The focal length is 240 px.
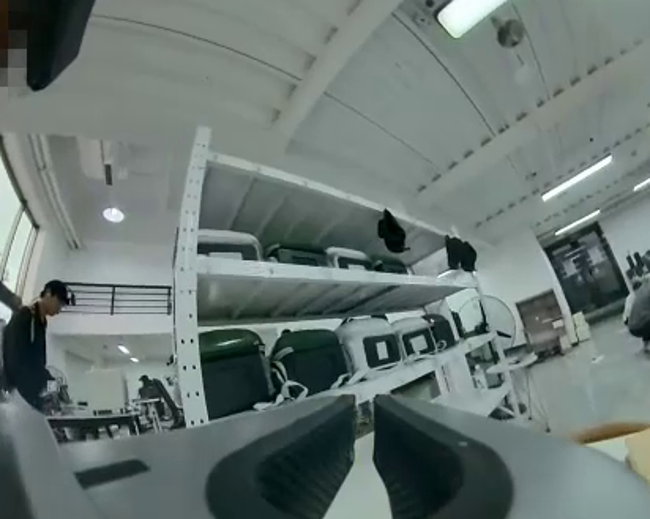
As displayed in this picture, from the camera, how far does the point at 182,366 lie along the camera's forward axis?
1.556 ft

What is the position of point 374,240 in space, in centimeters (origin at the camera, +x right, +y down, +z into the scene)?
(33.4, -13.1, 158.8)

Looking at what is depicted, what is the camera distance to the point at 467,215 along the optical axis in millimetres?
3529

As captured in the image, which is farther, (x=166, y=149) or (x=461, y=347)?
(x=166, y=149)

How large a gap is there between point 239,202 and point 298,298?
0.50m

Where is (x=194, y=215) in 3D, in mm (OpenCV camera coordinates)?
(-374, -128, 656)

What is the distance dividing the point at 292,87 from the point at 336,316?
64.17 inches

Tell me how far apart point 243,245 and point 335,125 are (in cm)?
149.3

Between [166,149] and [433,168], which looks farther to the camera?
[433,168]

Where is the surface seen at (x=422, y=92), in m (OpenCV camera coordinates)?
(0.737, -1.383, 1.628)

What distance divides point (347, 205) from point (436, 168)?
6.354 ft

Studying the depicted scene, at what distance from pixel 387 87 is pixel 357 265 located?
4.774 feet

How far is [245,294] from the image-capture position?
87.4cm

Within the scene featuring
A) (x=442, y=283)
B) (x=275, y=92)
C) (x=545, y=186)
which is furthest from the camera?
(x=545, y=186)

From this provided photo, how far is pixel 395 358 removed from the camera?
1044 mm

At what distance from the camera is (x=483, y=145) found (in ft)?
7.14

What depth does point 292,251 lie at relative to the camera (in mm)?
990

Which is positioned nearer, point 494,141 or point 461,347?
point 461,347

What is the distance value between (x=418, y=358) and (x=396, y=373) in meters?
0.24

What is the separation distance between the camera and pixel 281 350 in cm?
82.1

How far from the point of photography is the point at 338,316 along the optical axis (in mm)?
1521

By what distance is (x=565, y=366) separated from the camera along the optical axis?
226.1 cm

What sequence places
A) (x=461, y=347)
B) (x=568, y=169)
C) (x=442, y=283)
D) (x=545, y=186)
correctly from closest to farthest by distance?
(x=461, y=347) → (x=442, y=283) → (x=568, y=169) → (x=545, y=186)
